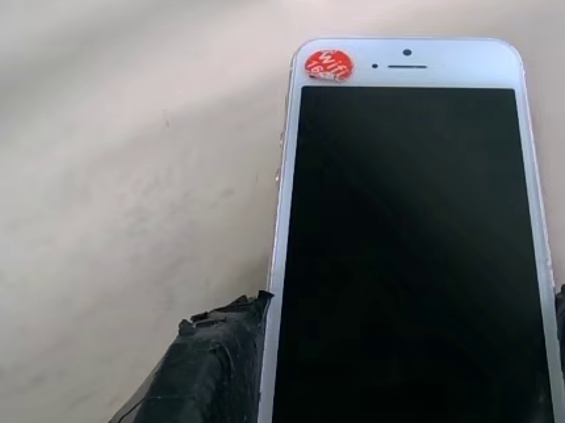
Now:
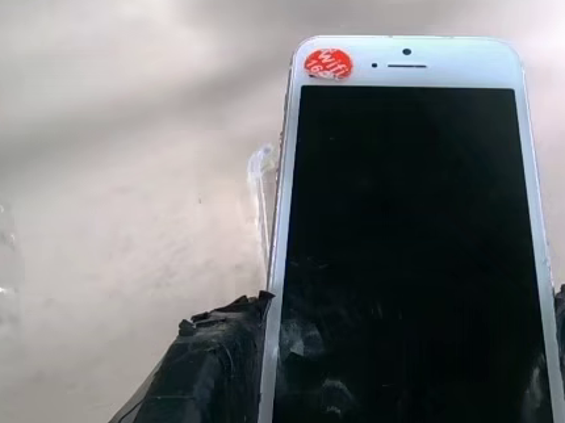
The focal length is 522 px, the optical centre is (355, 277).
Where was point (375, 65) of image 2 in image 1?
moved
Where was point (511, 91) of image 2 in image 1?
moved
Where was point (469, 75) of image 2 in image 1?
moved
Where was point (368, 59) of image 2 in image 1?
moved
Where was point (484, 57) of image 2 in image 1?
moved
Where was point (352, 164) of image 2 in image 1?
moved
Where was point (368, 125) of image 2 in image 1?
moved
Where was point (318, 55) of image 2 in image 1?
moved
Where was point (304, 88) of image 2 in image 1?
moved
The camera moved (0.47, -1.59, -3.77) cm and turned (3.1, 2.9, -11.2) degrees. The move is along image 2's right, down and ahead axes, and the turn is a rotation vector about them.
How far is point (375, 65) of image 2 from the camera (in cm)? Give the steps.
In image 1: it moved, so can't triangulate
Depth ~ 12.2 cm
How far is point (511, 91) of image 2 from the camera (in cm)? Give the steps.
In image 1: it moved, so can't triangulate
Depth ~ 11.9 cm
